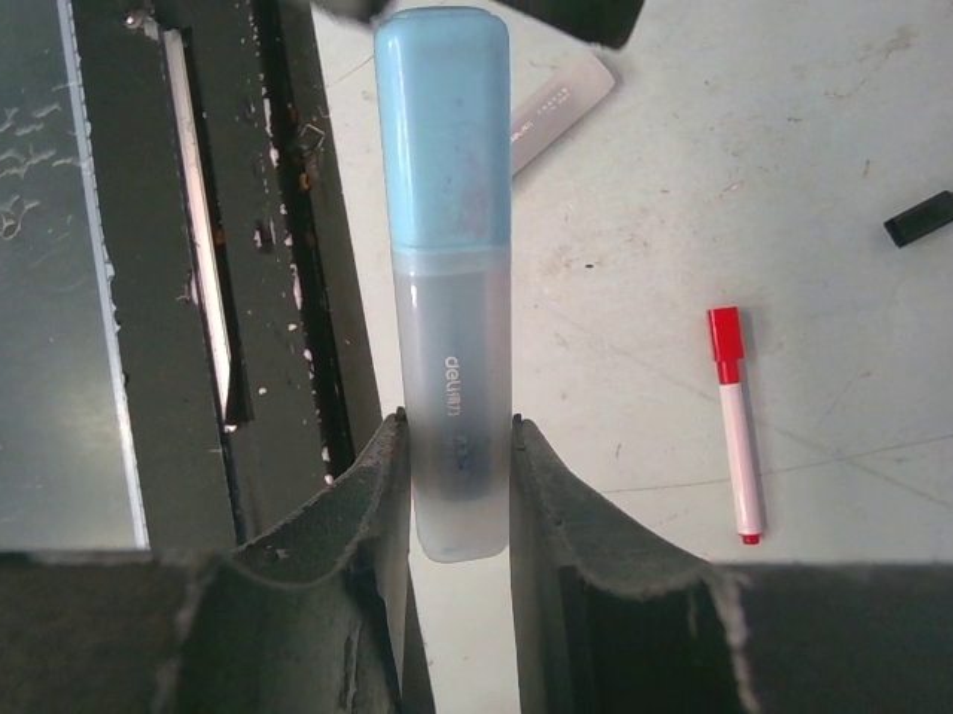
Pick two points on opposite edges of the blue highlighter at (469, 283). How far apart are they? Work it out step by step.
Actual size ≈ 2.2 cm
Opposite edges: (396, 286), (510, 282)
Apparent size = sqrt((510 - 396)^2 + (286 - 282)^2) = 114 px
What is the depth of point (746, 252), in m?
0.289
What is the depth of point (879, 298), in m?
0.275
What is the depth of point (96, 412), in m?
0.376
